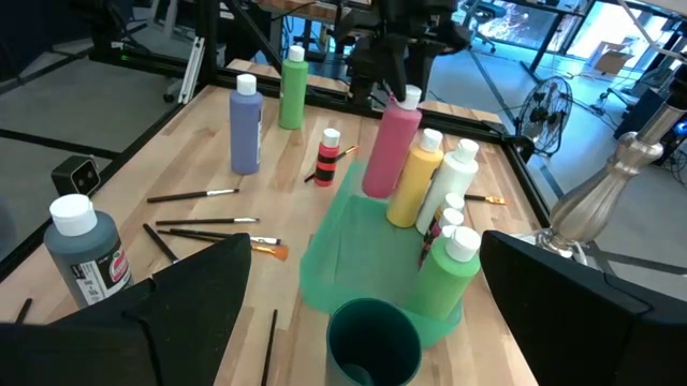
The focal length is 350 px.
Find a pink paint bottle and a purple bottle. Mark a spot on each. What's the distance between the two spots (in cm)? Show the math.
Pink paint bottle: at (402, 117), depth ~ 44.1 cm
Purple bottle: at (247, 98), depth ~ 51.3 cm
Gap across the image ~ 22.0 cm
Depth gap = 51.3 - 44.1 = 7.2 cm
Total distance = sqrt(gap across the image**2 + depth gap**2) = sqrt(22.0**2 + 7.2**2) = 23.1 cm
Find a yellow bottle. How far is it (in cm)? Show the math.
Pixel: (425, 156)
Opposite edges: (403, 172), (428, 183)
Span in pixels = sqrt((428 - 403)**2 + (183 - 172)**2) = 27 px
Physical span ~ 3.9 cm
Distance = focal length * physical span / span in pixels = 350 * 3.9 / 27 = 50.6 cm
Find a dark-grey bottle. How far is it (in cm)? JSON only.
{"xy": [77, 250], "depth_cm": 27.5}
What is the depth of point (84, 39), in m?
3.030
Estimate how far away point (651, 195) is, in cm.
264.1
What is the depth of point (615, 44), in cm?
450.1
